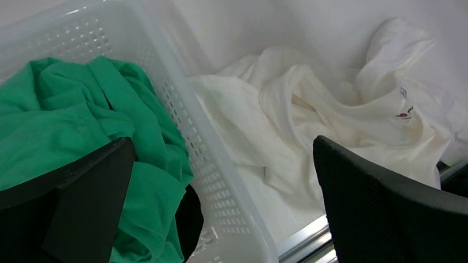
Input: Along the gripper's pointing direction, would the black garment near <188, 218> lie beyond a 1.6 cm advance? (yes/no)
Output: Yes
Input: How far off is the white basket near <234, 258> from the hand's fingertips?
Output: Approx. 24 cm
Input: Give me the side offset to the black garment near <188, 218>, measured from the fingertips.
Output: 3 cm to the left
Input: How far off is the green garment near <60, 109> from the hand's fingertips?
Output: Approx. 19 cm
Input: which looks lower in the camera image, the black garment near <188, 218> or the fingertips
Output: The black garment near <188, 218>
